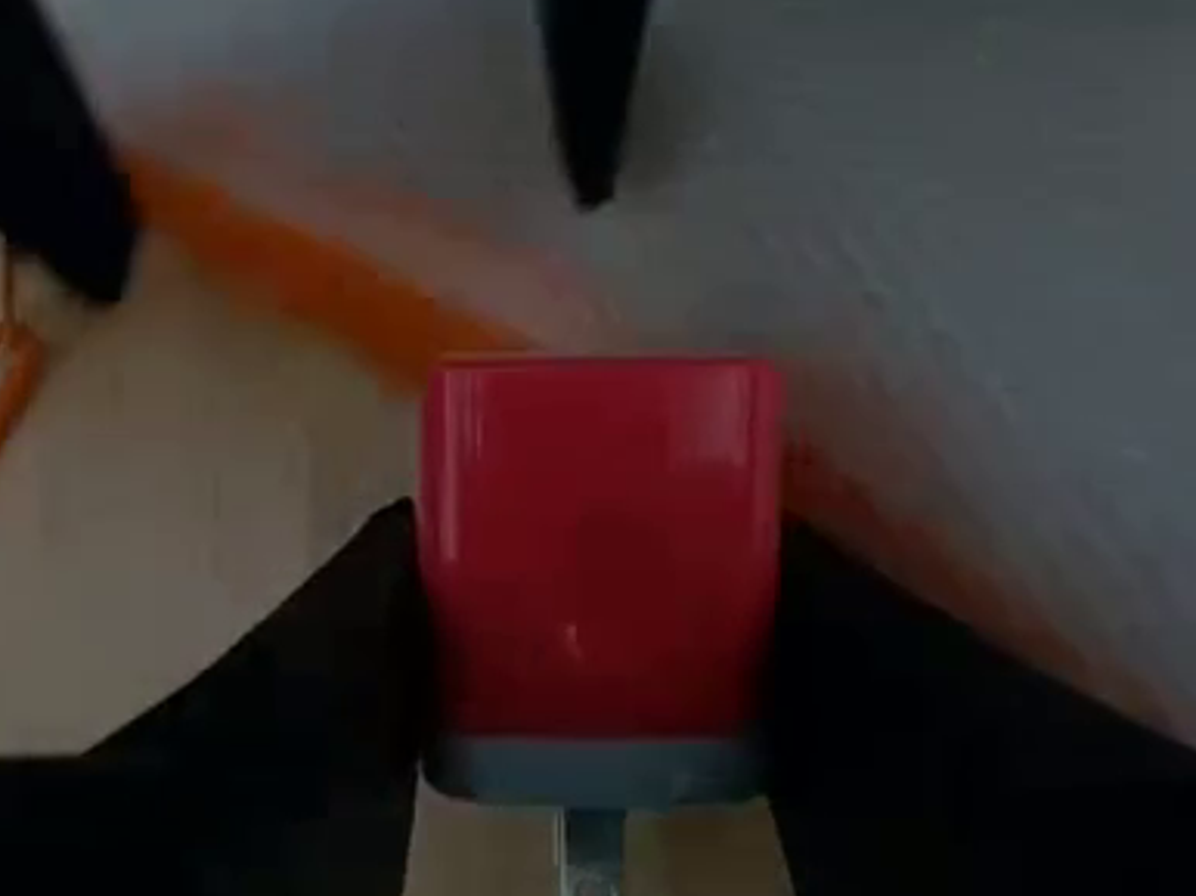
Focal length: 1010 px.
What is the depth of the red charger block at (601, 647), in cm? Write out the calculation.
Actual size ≈ 2.9 cm
Endpoints: (438, 647), (766, 647)
Size in pixels = 766 − 438 = 328 px
Depth = focal length × actual size ÷ size in pixels = 1010 × 2.9 ÷ 328 = 8.9 cm
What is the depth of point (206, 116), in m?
0.154
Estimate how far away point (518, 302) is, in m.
0.133
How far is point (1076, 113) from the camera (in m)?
0.116
